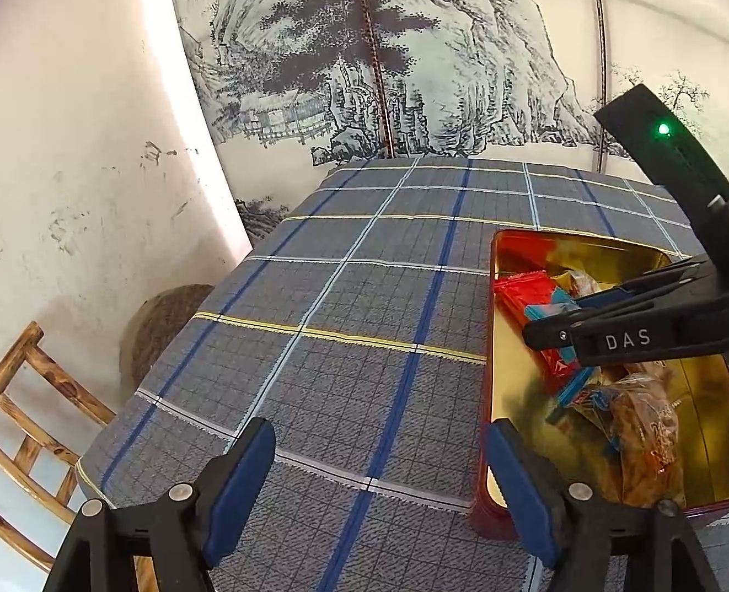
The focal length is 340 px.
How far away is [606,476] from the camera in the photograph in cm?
14.3

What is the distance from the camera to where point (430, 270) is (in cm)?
33.3

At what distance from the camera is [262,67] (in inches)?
26.20

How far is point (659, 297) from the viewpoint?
9.5 cm

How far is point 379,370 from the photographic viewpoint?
0.802ft

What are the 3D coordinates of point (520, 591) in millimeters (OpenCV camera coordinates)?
(78, 147, 108)

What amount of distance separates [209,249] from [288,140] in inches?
16.63

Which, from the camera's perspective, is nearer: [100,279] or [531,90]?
[531,90]

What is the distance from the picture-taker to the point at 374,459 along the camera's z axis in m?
0.189

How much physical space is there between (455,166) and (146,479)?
0.636m

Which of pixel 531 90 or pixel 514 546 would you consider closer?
pixel 514 546

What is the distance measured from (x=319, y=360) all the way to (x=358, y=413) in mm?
62

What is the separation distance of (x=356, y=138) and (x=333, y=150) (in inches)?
2.65

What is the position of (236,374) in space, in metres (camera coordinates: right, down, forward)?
(-0.109, 0.064, 0.267)

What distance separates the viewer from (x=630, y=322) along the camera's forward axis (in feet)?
0.317

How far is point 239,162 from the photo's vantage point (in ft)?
2.838

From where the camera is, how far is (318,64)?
2.108 feet

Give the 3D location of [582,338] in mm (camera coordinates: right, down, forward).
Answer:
(90, 16, 119)

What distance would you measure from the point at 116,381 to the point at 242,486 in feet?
2.851

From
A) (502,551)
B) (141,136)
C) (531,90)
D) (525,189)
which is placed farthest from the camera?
(141,136)

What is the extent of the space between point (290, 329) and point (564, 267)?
261 mm

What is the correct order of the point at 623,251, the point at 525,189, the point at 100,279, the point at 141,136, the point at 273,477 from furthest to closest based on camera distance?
the point at 141,136
the point at 100,279
the point at 525,189
the point at 623,251
the point at 273,477
